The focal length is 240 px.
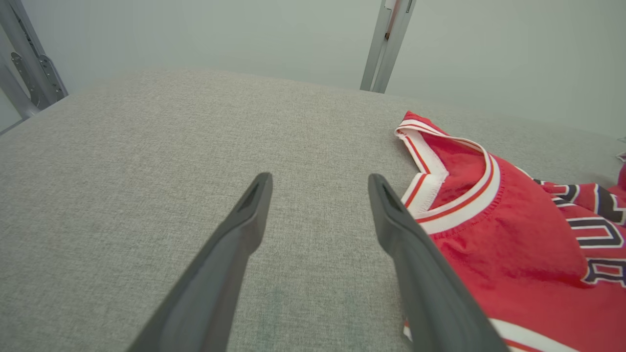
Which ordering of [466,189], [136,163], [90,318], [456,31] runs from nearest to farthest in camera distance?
[90,318]
[466,189]
[136,163]
[456,31]

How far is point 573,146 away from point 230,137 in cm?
52.4

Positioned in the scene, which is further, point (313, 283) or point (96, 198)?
point (96, 198)

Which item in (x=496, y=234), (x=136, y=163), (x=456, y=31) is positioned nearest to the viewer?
(x=496, y=234)

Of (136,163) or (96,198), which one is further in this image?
(136,163)

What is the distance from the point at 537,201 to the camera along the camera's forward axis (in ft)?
0.59

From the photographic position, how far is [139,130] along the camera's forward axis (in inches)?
9.89

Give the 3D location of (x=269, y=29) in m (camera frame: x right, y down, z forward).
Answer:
(-0.115, -0.377, 0.641)

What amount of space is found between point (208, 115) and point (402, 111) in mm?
272

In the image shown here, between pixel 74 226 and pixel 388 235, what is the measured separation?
0.22m

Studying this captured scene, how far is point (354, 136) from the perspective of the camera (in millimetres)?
286

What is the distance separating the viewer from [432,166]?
0.24 meters

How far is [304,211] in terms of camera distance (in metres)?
0.20

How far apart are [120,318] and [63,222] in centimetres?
9.2

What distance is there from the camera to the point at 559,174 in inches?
11.31

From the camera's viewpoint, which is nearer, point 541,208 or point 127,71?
point 541,208

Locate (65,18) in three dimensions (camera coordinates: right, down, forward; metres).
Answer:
(-0.692, -0.420, 0.621)

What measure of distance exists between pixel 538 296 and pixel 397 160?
0.16m

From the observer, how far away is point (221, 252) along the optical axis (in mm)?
69

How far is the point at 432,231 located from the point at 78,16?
98.0 centimetres

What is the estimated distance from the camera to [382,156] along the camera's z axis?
262 millimetres

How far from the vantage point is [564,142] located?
0.38 m

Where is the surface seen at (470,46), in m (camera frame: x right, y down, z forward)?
(0.432, -0.334, 0.636)
